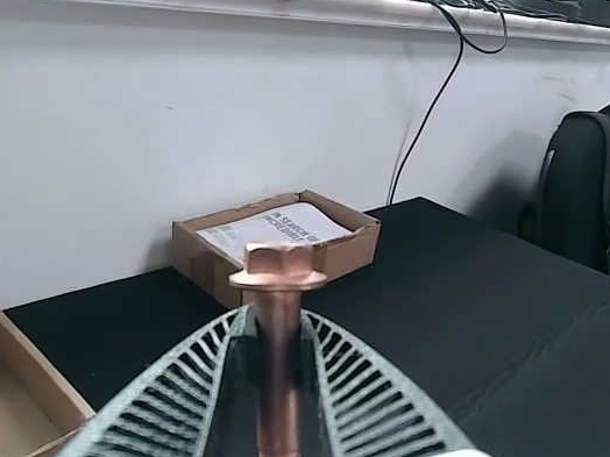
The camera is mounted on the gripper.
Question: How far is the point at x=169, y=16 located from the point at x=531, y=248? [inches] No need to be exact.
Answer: 21 in

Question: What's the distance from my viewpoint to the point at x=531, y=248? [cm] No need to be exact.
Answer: 71 cm

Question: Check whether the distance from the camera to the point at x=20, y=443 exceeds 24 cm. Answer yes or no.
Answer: Yes

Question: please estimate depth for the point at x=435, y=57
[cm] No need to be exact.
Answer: 71 cm

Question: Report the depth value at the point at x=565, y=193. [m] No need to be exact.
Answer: 0.83 m

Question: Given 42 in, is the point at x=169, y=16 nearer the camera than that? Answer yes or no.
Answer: Yes

